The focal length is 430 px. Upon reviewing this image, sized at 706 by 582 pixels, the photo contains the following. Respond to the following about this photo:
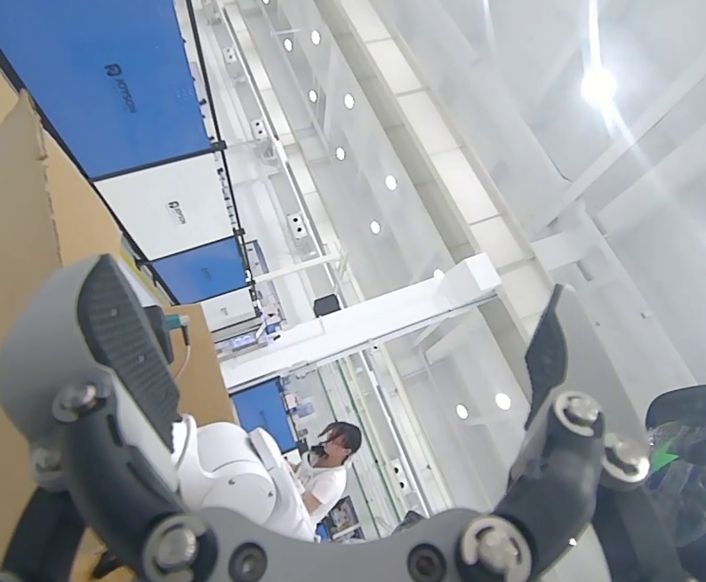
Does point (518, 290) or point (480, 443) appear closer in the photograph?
point (518, 290)

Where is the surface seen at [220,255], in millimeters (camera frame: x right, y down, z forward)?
(-1372, -369, 4348)

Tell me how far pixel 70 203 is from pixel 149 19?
2.305 meters

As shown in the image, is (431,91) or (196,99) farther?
(431,91)

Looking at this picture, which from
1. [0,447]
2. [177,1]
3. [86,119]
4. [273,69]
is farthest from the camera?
[273,69]

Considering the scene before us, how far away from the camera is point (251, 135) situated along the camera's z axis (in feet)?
22.830

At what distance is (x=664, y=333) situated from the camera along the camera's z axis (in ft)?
13.193

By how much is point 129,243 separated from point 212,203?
90.5cm

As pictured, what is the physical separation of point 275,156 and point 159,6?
511.0cm

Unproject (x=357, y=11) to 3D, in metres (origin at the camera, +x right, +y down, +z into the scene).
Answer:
(0.057, -3.863, 5.599)

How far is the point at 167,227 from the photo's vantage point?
12.431 ft

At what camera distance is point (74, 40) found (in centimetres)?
206.8

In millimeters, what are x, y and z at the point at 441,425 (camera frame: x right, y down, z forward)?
(1329, 2016, 6542)

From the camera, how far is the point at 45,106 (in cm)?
235.0

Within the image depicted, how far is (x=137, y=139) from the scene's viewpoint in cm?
278.8

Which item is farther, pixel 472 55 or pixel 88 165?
pixel 472 55

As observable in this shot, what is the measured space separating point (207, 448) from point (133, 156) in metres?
3.099

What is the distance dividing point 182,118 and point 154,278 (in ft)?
7.156

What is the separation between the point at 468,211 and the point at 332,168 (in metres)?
3.100

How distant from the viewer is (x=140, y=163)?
300.1cm

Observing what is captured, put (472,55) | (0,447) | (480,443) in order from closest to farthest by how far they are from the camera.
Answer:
(0,447)
(472,55)
(480,443)

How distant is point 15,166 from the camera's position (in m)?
0.221

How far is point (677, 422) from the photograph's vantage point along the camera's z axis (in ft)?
1.768
